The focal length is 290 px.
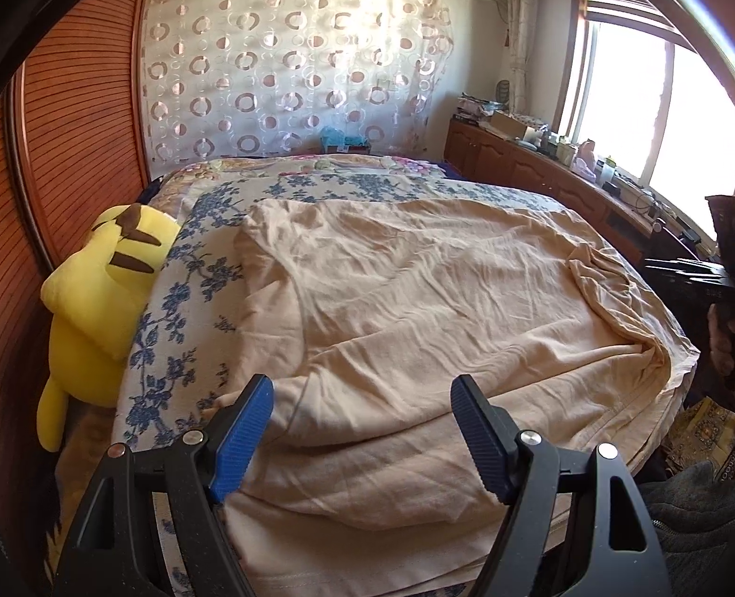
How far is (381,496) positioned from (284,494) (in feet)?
0.137

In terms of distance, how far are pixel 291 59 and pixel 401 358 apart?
207.4 centimetres

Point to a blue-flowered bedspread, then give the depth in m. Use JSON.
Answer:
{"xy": [203, 282], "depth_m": 0.211}

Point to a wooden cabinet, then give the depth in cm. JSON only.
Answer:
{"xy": [534, 159], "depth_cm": 135.5}

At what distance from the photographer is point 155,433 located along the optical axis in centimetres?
11.9

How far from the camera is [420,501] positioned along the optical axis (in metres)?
0.099

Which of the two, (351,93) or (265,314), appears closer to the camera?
(265,314)

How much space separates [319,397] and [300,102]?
6.821 feet

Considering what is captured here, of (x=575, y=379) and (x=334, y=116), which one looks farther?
(x=334, y=116)

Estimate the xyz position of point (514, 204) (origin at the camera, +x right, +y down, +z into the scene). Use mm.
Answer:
(239, -154, 416)

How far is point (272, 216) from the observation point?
253mm

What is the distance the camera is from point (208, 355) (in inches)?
6.46

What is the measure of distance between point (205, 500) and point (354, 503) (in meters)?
0.073

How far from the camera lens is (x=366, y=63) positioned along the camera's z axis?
60.20 inches

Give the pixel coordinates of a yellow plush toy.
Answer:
[99, 301]

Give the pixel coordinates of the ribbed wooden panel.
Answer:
(62,131)

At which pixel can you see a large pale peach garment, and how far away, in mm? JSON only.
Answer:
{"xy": [416, 296], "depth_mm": 209}

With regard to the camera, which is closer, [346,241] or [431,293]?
[431,293]

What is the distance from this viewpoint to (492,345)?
0.188m

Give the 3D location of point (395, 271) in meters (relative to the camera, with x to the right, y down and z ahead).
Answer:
(0.022, -0.021, 0.226)

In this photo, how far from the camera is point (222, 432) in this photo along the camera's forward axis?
0.233 ft

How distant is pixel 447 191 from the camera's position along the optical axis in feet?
1.314
